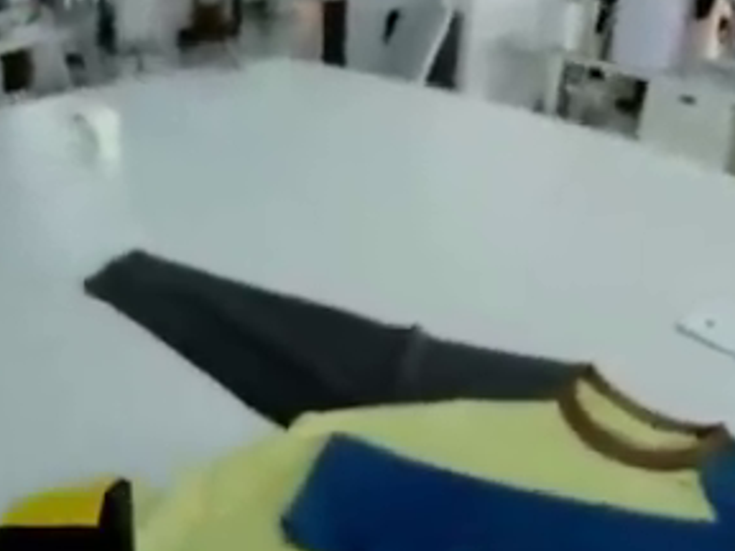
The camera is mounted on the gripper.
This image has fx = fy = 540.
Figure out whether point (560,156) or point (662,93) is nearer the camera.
point (560,156)

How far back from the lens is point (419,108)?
about 1.17 meters

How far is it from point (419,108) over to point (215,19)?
about 6.49 meters

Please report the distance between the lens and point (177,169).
about 0.80 meters

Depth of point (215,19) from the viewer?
about 6.47 meters

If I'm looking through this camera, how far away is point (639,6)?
about 2.01 meters

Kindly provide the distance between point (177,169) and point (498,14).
about 2.52 meters

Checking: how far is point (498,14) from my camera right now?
about 2.71 meters

